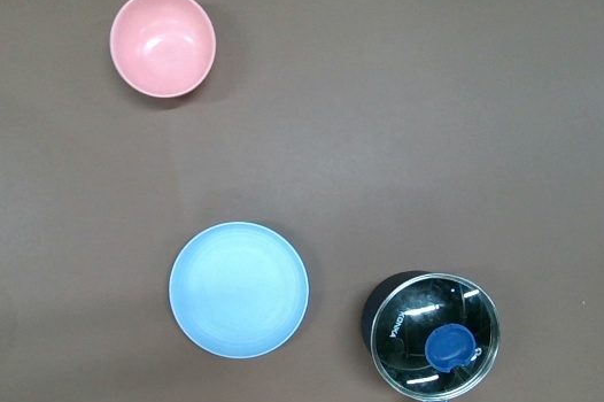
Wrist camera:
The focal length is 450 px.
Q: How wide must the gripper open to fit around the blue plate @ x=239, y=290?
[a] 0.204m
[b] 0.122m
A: [a]
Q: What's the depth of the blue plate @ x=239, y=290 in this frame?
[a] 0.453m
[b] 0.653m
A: [b]
